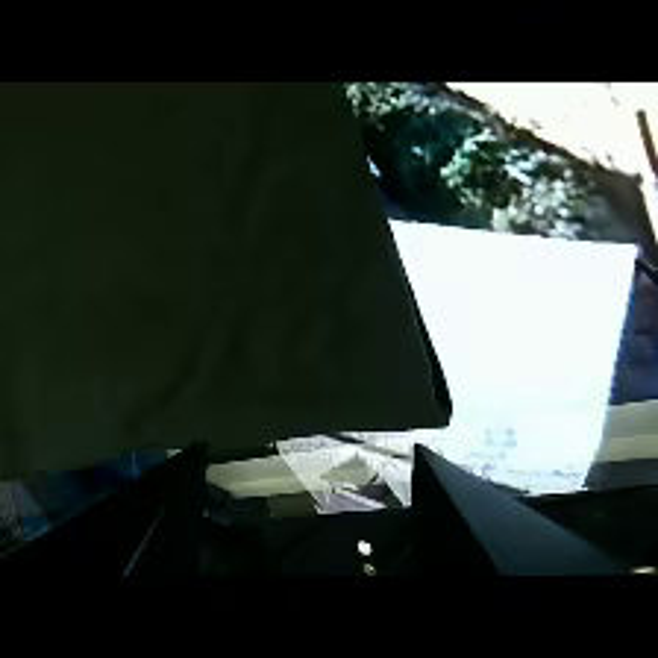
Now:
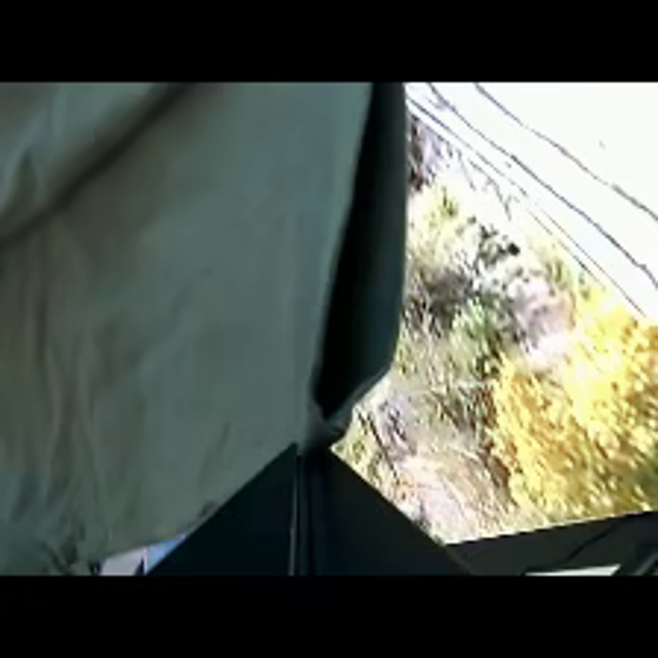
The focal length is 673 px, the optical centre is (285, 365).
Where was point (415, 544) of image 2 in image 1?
on the gripper
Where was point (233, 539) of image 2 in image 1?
on the gripper
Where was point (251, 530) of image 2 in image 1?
on the gripper
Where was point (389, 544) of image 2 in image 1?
on the gripper
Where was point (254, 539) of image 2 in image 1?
on the gripper
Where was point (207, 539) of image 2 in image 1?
on the gripper
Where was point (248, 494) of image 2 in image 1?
on the gripper
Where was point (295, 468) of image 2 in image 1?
on the gripper
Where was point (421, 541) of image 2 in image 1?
on the gripper
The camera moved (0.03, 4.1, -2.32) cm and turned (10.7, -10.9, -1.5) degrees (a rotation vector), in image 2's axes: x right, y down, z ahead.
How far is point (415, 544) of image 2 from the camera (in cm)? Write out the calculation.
Match in image 1: it moves with the camera, so can't triangulate
Depth ≈ 11.1 cm
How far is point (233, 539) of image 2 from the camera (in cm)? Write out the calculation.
Match in image 1: it moves with the camera, so can't triangulate
Depth ≈ 11.2 cm
